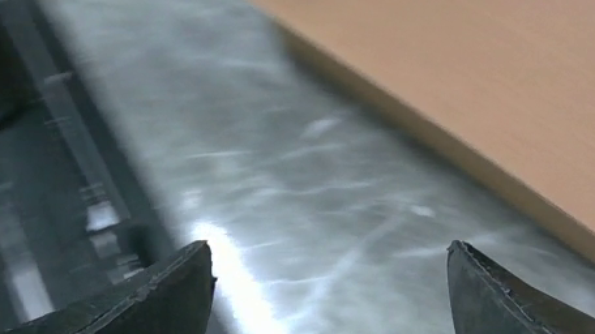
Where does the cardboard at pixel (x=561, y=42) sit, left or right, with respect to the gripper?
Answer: right
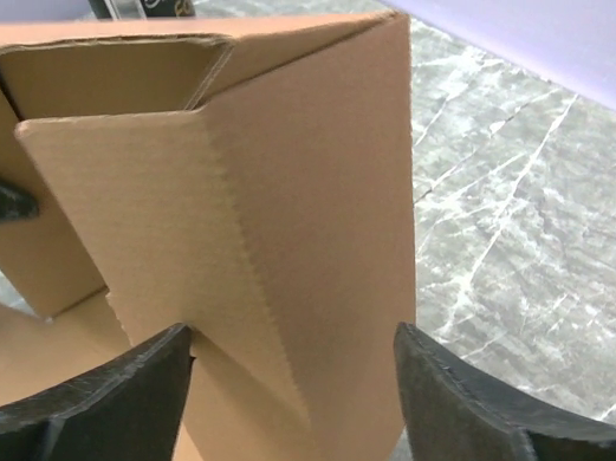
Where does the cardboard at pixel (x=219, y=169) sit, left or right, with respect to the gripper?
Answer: left
